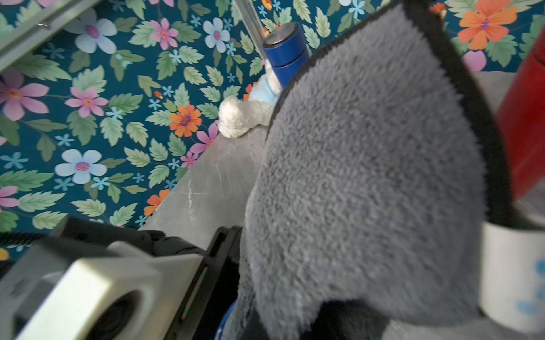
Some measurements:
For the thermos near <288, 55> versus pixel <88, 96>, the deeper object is pixel <88, 96>.
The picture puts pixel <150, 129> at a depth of 54.4 cm.
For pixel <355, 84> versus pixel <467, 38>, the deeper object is pixel <467, 38>.
